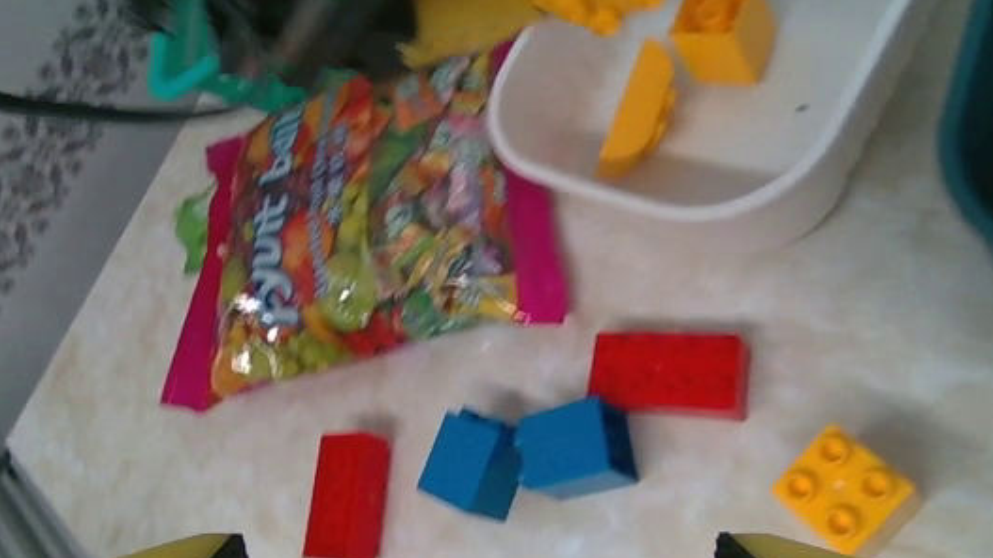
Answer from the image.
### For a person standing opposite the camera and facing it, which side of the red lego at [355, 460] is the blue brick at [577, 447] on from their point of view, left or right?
Left.

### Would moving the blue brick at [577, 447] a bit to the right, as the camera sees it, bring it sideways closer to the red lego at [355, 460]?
No.

